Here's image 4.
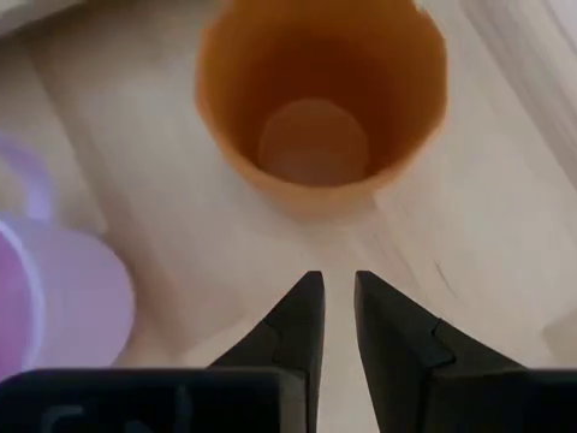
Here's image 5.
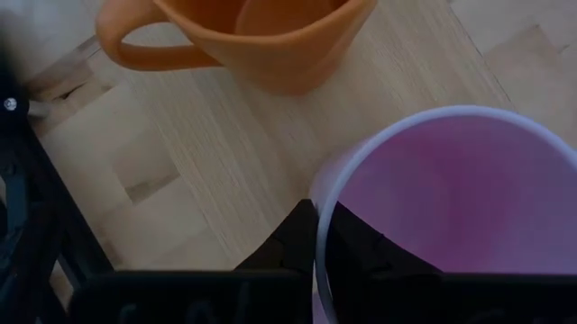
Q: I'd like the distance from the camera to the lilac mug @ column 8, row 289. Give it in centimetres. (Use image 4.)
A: The lilac mug @ column 8, row 289 sits about 21 cm away.
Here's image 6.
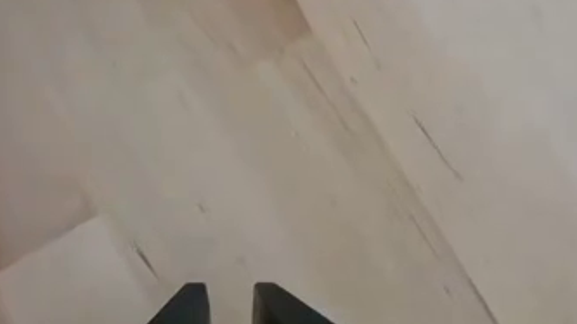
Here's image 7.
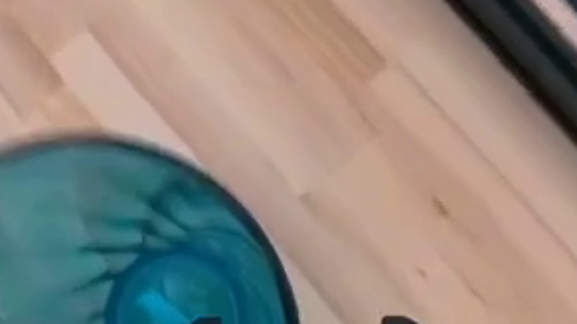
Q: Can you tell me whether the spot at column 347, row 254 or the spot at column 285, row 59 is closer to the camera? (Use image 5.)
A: The spot at column 347, row 254, it seems.
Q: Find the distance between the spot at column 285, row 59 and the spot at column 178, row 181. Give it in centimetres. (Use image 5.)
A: roughly 16 cm
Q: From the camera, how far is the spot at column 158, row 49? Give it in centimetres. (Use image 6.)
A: About 19 cm.
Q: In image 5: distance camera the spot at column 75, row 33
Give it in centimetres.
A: Roughly 24 cm from the viewpoint.
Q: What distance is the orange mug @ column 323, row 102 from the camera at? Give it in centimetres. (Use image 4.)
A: Close to 23 cm.
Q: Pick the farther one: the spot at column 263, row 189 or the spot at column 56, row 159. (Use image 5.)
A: The spot at column 56, row 159 is the more distant one.
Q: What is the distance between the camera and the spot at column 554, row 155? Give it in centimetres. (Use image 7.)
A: That's 30 cm.
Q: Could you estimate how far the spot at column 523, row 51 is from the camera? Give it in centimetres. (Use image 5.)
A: Its depth is about 22 cm.
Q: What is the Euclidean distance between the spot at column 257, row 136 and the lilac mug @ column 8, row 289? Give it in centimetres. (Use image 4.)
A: Straight line: 15 cm.
